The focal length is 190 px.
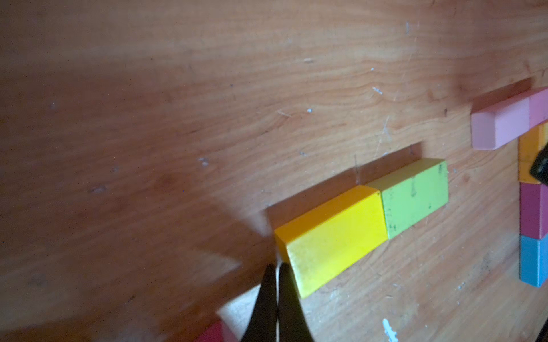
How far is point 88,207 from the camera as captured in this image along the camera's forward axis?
2.58 inches

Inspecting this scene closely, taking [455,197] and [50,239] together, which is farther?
[455,197]

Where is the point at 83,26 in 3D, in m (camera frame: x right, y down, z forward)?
(-0.062, -0.042, 0.061)

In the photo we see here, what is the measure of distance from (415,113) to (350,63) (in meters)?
0.061

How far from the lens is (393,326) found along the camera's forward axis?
0.447ft

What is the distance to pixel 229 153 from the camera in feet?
0.270

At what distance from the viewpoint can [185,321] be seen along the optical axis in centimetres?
8.1

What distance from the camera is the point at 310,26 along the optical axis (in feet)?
0.303

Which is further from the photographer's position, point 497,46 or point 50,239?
point 497,46

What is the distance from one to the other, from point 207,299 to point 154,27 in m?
0.103

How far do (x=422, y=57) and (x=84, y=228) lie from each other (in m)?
0.192

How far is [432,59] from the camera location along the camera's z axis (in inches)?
5.08

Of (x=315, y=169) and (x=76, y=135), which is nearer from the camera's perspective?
(x=76, y=135)

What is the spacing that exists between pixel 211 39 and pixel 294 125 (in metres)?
0.048

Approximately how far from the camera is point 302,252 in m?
0.085

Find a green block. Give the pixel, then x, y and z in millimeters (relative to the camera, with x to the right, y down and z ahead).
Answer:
(414, 198), at (81, 18, 113)

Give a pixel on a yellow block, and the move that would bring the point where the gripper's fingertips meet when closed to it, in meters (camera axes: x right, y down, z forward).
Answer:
(332, 237), offset (0.026, -0.019, -0.004)

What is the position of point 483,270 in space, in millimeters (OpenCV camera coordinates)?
(199, 95, 183)

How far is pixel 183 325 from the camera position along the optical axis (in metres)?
0.080
